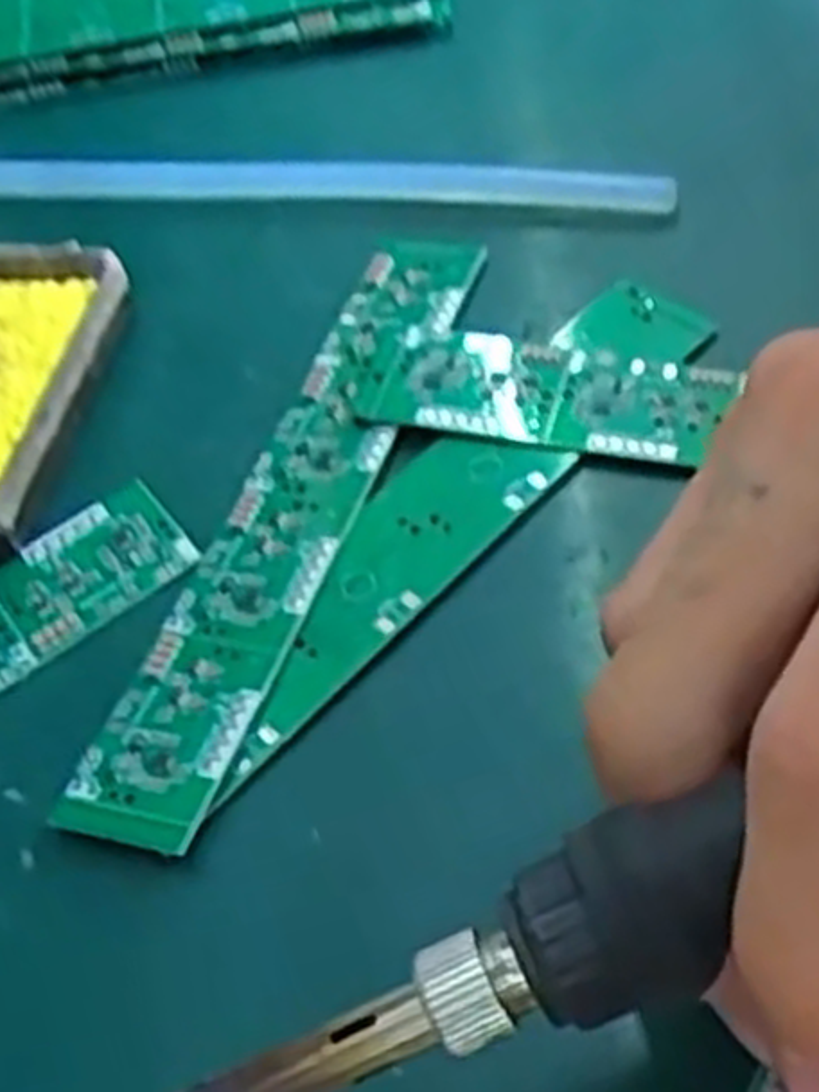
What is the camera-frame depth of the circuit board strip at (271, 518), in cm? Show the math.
Edge pixels: (440, 242), (114, 840)
Real span across the line of sight ~ 12.8 cm
Span in pixels = sqrt((440 - 114)**2 + (840 - 242)**2) = 681 px
Focal length ~ 1390 px
Depth = focal length * real span / span in pixels = 1390 * 12.8 / 681 = 26.1 cm
